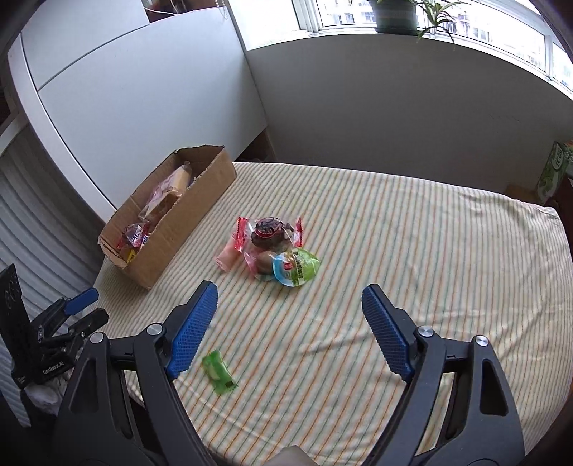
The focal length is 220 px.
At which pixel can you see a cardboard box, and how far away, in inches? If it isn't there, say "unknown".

(172, 229), 10.9 in

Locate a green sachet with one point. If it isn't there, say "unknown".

(219, 372)

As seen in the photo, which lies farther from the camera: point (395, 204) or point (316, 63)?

point (316, 63)

